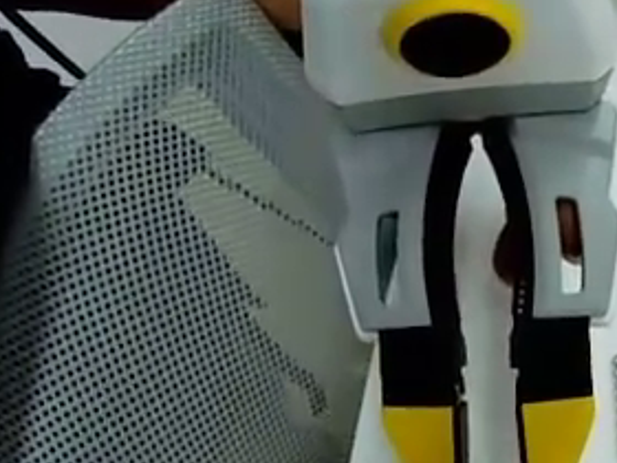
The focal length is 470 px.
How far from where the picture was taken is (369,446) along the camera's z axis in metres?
0.207

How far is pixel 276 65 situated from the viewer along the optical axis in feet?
0.725

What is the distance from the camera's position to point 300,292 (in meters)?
0.249

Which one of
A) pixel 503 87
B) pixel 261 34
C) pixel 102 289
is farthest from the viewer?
pixel 261 34

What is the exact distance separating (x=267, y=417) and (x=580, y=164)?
0.182m

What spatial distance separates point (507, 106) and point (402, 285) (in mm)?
56

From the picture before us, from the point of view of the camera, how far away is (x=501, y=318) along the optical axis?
217 millimetres

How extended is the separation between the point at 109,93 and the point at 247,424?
15.6cm

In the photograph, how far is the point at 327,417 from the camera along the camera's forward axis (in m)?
0.248

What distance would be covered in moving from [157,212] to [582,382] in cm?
16.5

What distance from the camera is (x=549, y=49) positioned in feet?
0.268

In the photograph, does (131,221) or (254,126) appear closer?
(131,221)

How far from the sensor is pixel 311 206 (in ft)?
0.839

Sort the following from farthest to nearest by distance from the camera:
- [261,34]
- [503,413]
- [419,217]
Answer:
[261,34]
[503,413]
[419,217]

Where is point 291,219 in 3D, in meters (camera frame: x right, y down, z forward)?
(-0.009, -0.006, 0.245)

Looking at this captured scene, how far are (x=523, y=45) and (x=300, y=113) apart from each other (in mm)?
164

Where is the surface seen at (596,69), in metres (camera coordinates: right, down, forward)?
(0.060, -0.039, 0.085)

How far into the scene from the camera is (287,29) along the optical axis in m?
0.220

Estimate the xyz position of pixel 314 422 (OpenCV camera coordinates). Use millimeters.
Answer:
(-1, 101, 240)

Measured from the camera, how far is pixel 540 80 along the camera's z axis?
0.093m

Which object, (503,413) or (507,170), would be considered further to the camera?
(503,413)

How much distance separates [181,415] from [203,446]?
18mm

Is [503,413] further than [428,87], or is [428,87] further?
[503,413]
